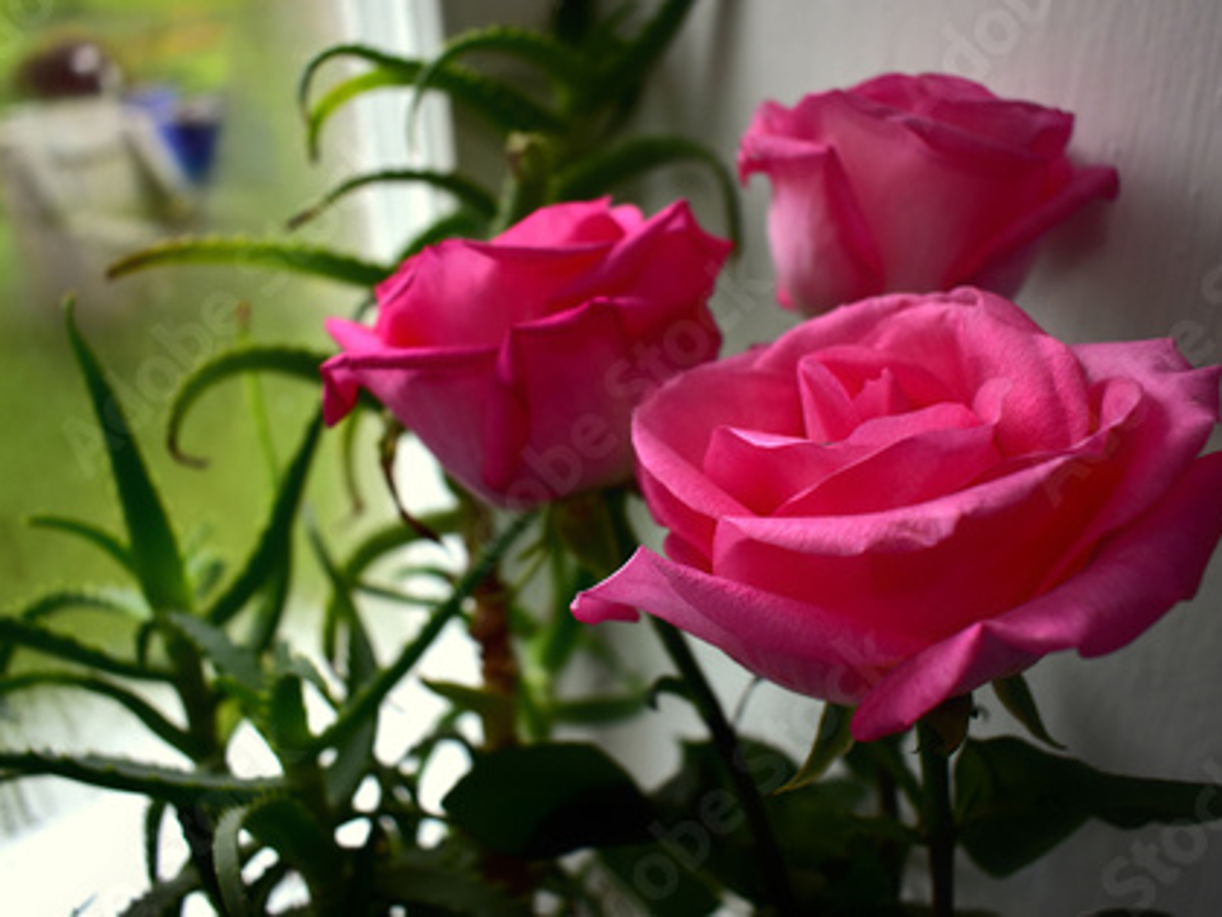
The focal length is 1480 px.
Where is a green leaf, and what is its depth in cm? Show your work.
Pixel: (135, 490)
Opposite edges: (68, 301), (176, 609)
Span in the image = √((176 - 68)² + (609 - 301)²) = 326 px
Actual span ≈ 6.7 cm
Depth = focal length · actual span / span in the image = 1480 · 6.7 / 326 = 30.4 cm
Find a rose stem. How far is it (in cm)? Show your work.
Pixel: (717, 732)
Opposite edges: (612, 493), (795, 912)
Span in the image = √((795 - 612)² + (912 - 493)²) = 457 px
Actual span ≈ 8.2 cm
Depth = focal length · actual span / span in the image = 1480 · 8.2 / 457 = 26.6 cm
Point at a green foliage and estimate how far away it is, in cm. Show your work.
Pixel: (254, 257)
Opposite edges: (114, 263), (388, 269)
Span in the image = √((388 - 114)² + (269 - 263)²) = 274 px
Actual span ≈ 5.9 cm
Depth = focal length · actual span / span in the image = 1480 · 5.9 / 274 = 31.9 cm
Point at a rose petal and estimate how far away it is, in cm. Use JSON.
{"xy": [1075, 604], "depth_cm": 18.5}
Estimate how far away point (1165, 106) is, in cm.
24.4
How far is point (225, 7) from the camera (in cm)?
38.5
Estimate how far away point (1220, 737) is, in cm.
25.5
